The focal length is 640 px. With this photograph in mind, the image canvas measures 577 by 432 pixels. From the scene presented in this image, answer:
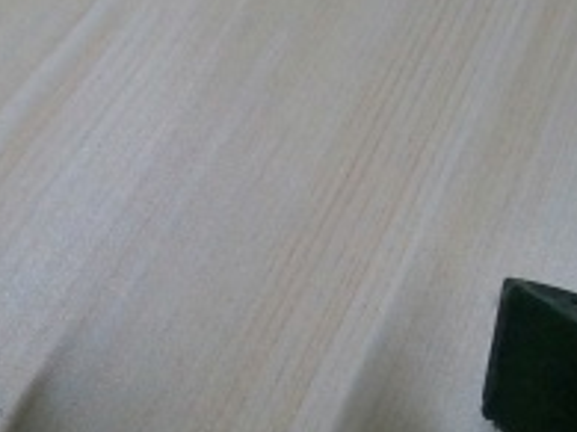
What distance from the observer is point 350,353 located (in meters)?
0.121

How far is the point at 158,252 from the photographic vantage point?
123 millimetres

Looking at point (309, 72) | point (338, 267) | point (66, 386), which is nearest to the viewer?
point (66, 386)

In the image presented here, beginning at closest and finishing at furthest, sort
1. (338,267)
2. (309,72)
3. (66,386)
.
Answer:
(66,386), (338,267), (309,72)

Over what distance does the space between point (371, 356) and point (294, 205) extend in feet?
0.112

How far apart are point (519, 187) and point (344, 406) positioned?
6.3 centimetres

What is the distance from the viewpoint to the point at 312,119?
0.478 feet

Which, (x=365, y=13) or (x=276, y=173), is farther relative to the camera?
(x=365, y=13)

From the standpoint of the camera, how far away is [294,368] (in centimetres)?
11.7

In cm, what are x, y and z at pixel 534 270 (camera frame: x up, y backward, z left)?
(-1.1, -13.6, -4.8)

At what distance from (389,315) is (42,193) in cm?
7.2

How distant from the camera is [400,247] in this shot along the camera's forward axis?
0.134 m

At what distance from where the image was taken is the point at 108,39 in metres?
0.147

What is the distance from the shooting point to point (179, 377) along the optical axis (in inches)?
4.42

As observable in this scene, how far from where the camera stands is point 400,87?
15.5cm

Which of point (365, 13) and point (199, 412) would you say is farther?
point (365, 13)

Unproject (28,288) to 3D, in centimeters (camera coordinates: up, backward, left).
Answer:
(-1.4, -11.5, 4.9)

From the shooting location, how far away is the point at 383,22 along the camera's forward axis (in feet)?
0.538

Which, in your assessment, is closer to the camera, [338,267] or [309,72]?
[338,267]

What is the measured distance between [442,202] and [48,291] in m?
0.082

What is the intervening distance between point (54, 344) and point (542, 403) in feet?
0.259

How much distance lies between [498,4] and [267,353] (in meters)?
0.109

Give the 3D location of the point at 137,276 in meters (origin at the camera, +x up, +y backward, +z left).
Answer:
(-0.012, -0.120, 0.029)
